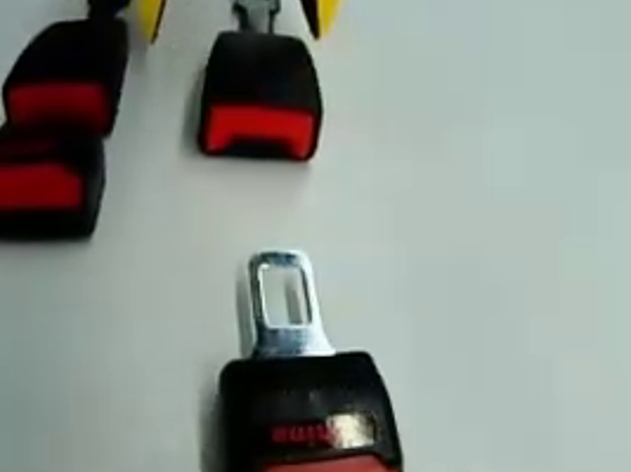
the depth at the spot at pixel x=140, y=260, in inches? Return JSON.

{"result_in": 7.1}

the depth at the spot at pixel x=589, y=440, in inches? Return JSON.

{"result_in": 6.8}

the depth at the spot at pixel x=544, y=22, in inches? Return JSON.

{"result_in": 15.5}

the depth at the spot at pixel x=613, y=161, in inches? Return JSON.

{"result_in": 11.3}

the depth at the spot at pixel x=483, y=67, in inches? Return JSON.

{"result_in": 12.3}

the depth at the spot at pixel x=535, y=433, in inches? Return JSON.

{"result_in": 6.7}

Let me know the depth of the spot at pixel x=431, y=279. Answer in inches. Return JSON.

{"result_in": 7.9}

